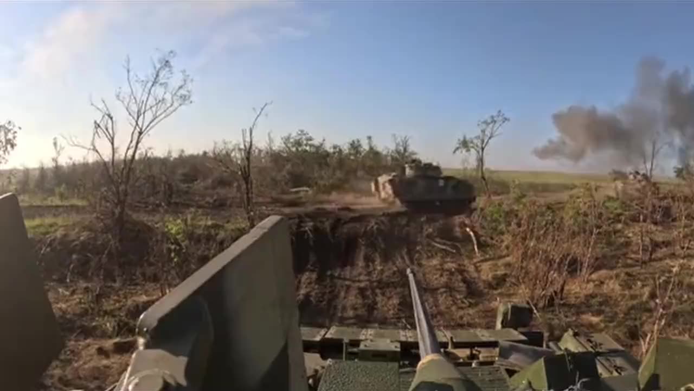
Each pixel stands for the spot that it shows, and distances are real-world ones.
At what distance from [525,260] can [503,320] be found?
766 centimetres

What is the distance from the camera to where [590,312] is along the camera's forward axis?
48.1 ft

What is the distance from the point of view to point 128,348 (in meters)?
11.3

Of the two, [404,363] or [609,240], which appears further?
[609,240]

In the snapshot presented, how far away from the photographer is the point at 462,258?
19.9 metres

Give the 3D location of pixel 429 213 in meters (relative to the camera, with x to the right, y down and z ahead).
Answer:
(2.68, 0.57, 24.59)

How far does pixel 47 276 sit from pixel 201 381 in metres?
16.1

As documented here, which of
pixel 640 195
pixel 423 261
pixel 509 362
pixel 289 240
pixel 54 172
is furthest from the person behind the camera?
pixel 54 172

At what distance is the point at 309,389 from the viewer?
5.96 m

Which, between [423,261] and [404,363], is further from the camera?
[423,261]

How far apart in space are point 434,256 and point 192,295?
19.0 m

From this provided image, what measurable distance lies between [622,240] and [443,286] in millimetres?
6022

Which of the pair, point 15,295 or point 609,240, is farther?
point 609,240

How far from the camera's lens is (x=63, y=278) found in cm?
1639

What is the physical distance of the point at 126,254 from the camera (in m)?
18.1

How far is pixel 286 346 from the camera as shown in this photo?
254cm

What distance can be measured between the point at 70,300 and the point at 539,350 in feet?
33.3

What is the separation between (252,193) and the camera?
23016 millimetres

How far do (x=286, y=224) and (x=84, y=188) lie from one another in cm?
2254

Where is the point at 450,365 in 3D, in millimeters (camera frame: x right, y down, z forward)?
(377, 617, 2754)

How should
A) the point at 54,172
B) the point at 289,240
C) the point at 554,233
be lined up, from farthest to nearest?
the point at 54,172 > the point at 554,233 > the point at 289,240

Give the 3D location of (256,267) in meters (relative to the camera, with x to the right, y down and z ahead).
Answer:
(-0.26, 0.21, 2.19)

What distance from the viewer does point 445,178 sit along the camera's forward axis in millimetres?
25672
